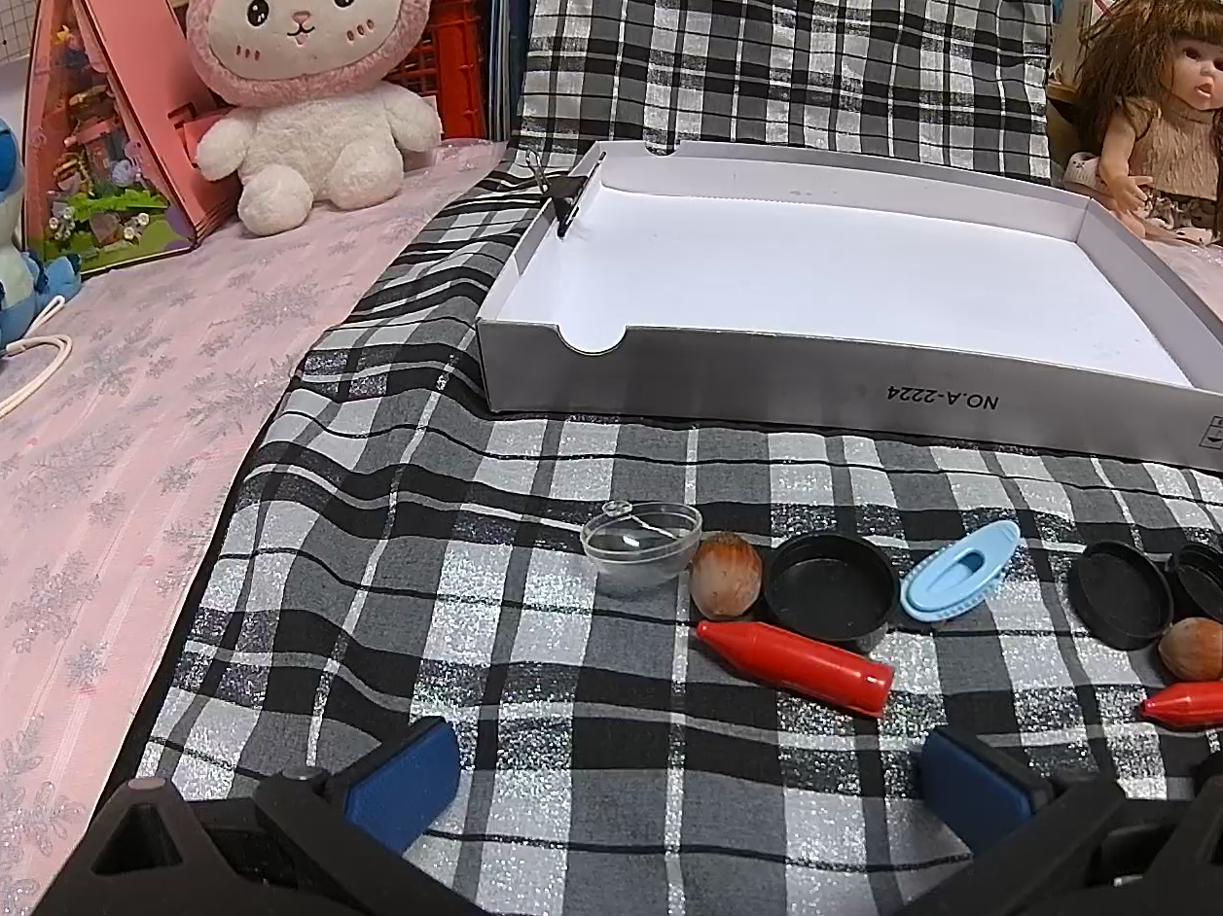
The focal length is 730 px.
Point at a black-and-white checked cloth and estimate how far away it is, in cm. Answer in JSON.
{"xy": [392, 572], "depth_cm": 18.2}
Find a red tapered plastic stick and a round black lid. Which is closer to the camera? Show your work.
Red tapered plastic stick: at (825, 673), depth ≈ 15.8 cm
Round black lid: at (1122, 598), depth ≈ 18.1 cm
Compare the depths: 15.8 < 18.1
Answer: red tapered plastic stick
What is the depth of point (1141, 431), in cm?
21.9
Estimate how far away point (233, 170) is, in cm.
36.2
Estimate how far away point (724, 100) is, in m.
0.434
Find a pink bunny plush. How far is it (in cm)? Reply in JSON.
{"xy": [295, 27], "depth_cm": 29.4}
